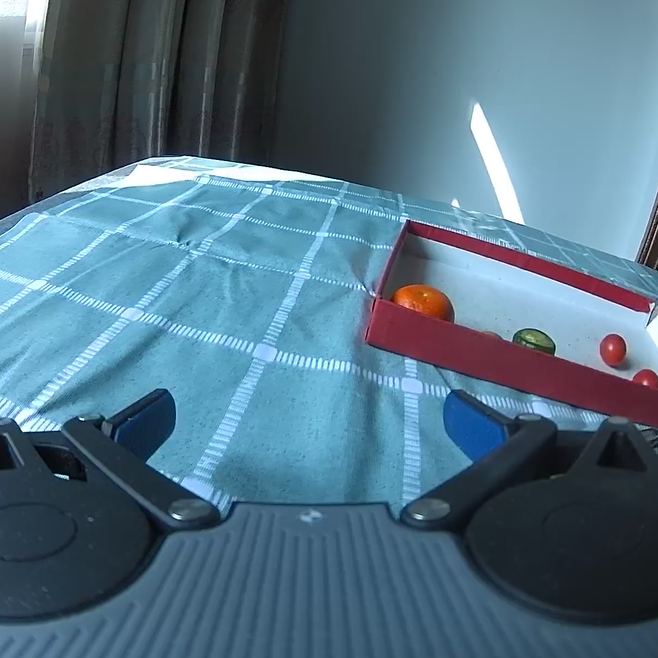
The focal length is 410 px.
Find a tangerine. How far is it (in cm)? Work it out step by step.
Location: (424, 299)
Endpoints: (397, 289), (453, 309)
Span in the image = sqrt((453 - 397)^2 + (309 - 289)^2) = 59 px
True span ≈ 3.9 cm
Depth = focal length * true span / span in the image = 410 * 3.9 / 59 = 27.1 cm
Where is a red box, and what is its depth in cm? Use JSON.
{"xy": [545, 294], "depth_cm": 36.7}
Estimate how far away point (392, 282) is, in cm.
33.6
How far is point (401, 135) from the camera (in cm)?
112.5
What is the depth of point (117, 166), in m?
0.790
